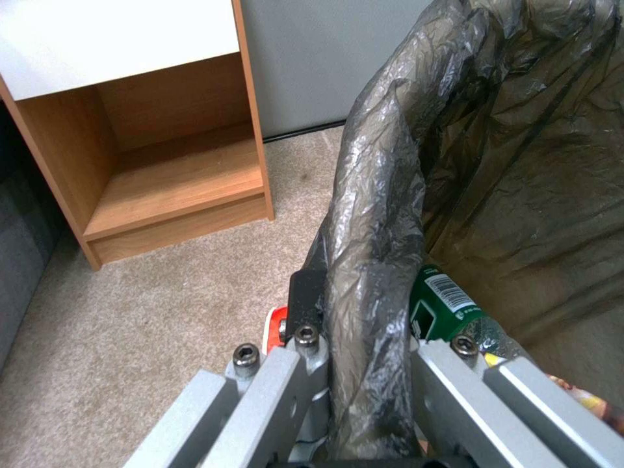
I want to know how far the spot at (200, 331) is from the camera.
~55.5 cm.
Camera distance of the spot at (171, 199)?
~70.1 cm.
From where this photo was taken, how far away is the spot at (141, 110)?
~81.1 cm.
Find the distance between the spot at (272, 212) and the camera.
~72.8 cm.
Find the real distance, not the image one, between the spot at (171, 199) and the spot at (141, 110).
~24.8 cm.
